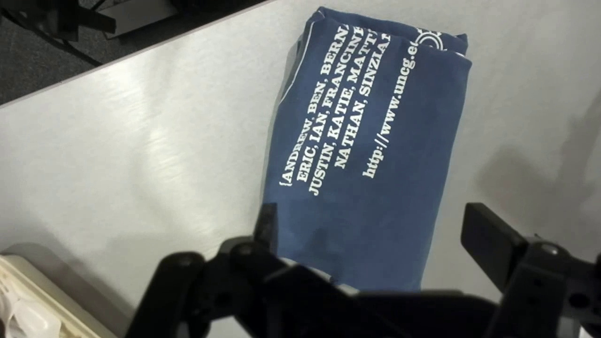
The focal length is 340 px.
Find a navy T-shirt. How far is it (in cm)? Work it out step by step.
Location: (370, 108)
Opposite edges: (331, 274), (390, 21)
Size in pixels = sqrt((390 - 331)**2 + (274 - 21)**2) = 260 px
Physical size ~ 24.8 cm
Distance from the camera = focal length * physical size / size in pixels = 340 * 24.8 / 260 = 32.4 cm
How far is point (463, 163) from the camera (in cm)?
38.3
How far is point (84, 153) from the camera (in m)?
0.32
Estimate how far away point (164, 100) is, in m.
0.32
